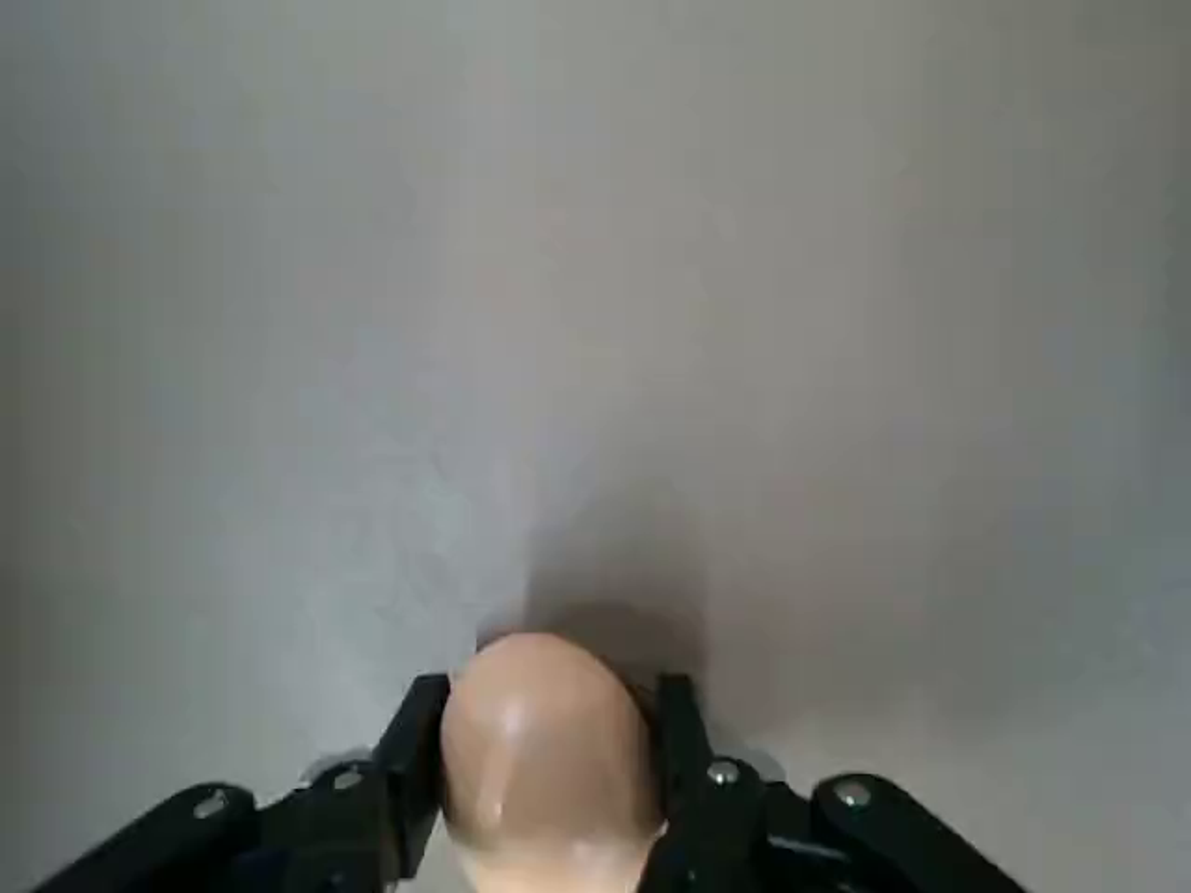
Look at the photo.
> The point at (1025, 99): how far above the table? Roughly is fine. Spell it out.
zero centimetres
